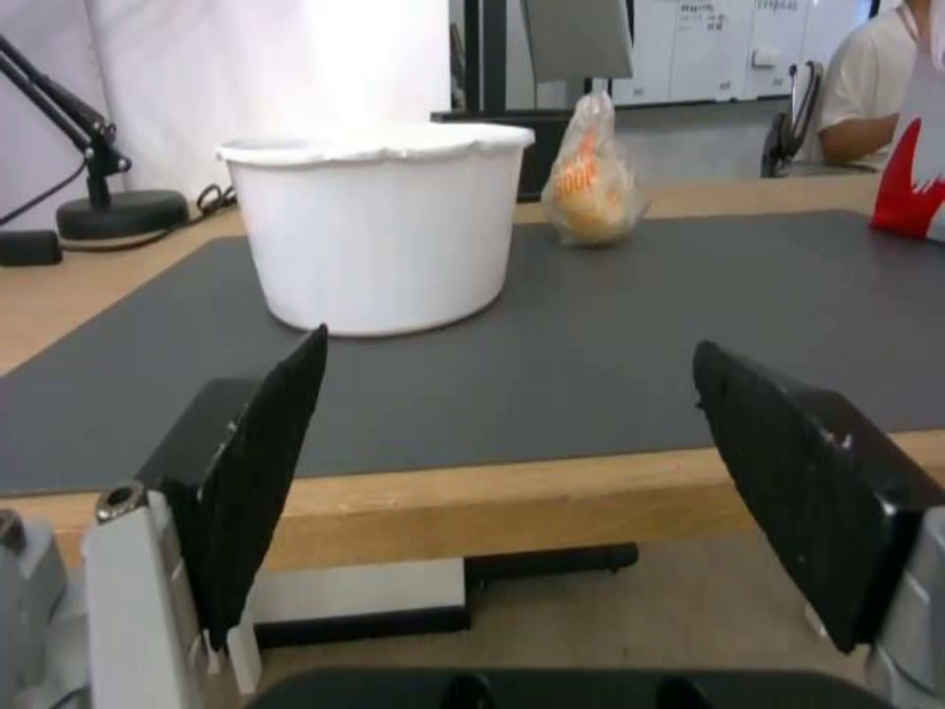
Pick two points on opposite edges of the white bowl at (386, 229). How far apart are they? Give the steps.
Real span ~ 18.1 cm
Endpoints: (249, 238), (512, 222)
Apparent span = sqrt((512 - 249)**2 + (238 - 222)**2) = 263 px
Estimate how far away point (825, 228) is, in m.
0.541
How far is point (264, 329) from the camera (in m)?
0.340
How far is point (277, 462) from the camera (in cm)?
10.1
